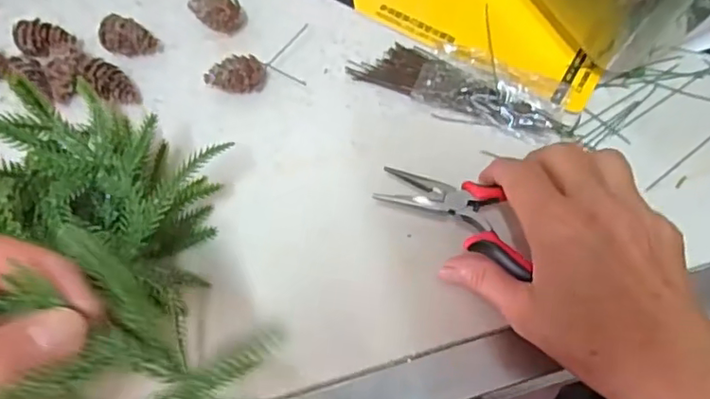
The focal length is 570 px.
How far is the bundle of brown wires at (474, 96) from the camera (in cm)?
36.1
